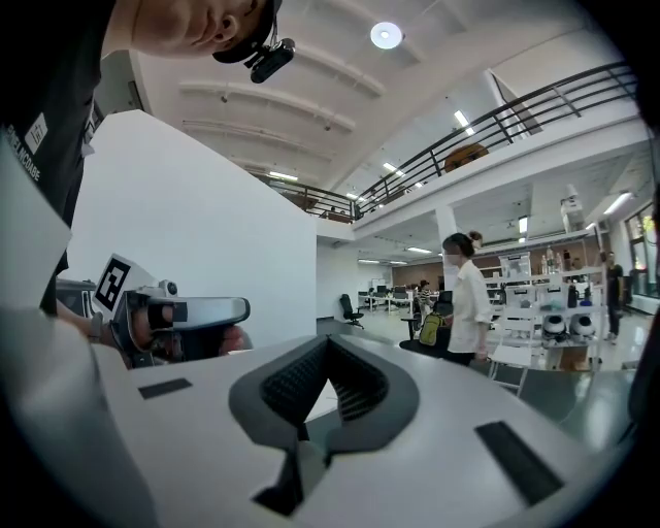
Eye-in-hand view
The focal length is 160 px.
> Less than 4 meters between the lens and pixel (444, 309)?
yes
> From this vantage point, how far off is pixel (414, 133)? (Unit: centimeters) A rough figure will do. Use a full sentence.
The range from the camera to pixel (414, 133) is 371 centimeters.
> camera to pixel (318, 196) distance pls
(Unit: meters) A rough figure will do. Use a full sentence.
Looking through the camera, pixel (318, 196) is about 3.95 meters away.
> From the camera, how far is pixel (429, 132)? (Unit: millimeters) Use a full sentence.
Pixel (429, 132) sits 3496 millimeters from the camera.
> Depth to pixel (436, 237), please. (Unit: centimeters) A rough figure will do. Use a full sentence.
Looking through the camera, pixel (436, 237) is about 424 centimeters away.
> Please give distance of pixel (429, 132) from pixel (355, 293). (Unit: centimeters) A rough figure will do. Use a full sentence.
The straight-line distance between pixel (429, 132) and pixel (355, 293) is 592 centimeters.
